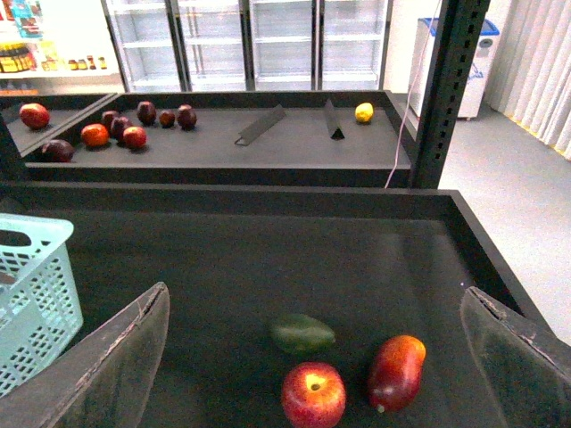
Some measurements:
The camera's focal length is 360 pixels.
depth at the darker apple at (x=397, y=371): 46 centimeters
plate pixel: not visible
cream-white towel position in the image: can't see any cream-white towel
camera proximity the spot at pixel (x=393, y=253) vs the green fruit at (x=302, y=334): the green fruit at (x=302, y=334)
